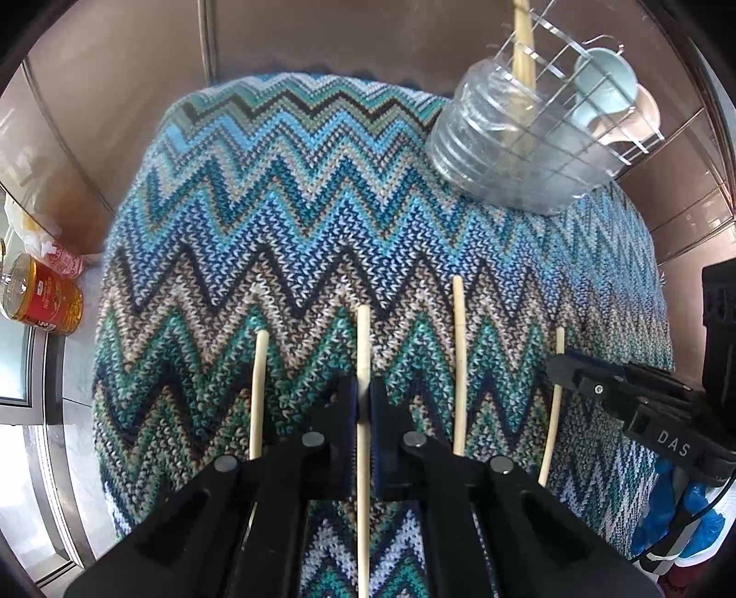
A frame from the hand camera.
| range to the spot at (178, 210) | 123mm |
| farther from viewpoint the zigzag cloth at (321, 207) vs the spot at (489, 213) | the spot at (489, 213) |
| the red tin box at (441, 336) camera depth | not found |
